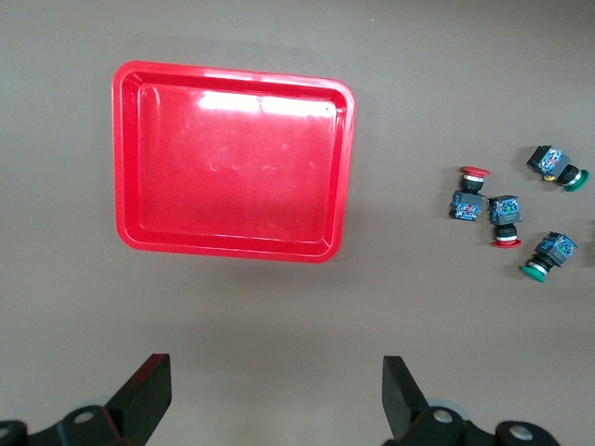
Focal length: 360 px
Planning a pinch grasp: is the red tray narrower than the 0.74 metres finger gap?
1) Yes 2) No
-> 1)
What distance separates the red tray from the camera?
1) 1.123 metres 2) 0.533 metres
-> 2)
